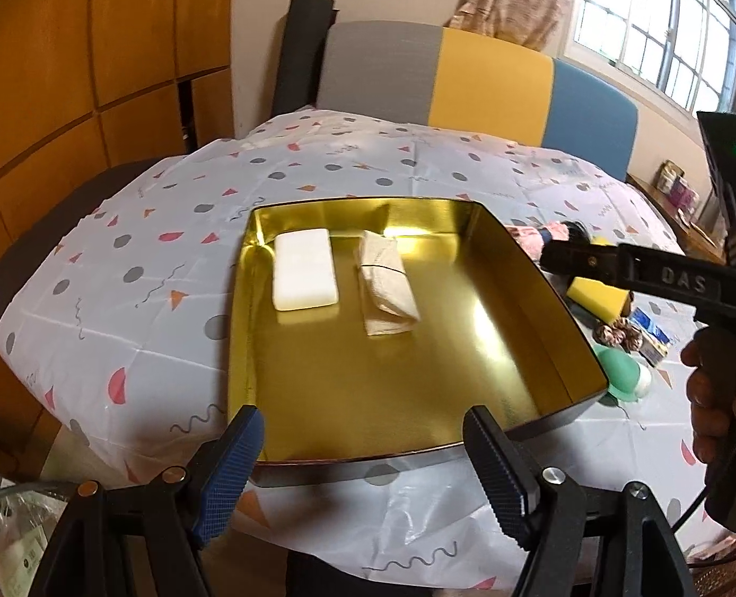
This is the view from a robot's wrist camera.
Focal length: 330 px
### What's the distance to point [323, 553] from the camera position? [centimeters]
16.4

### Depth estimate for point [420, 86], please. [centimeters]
86.7

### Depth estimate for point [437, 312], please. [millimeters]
307

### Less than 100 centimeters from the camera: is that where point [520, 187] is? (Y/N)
Y

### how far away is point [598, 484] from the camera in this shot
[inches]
7.4

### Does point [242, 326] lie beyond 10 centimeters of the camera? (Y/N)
Y

